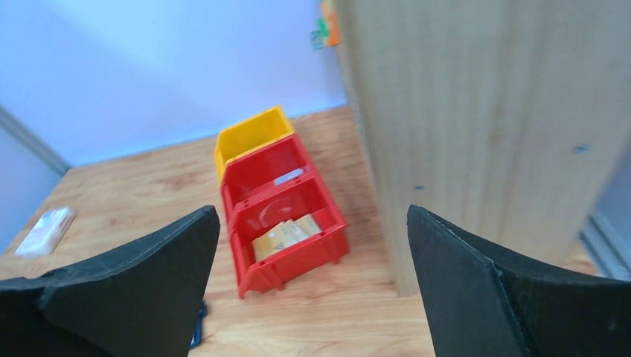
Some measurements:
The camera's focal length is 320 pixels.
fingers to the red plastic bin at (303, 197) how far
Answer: It's 370 millimeters.
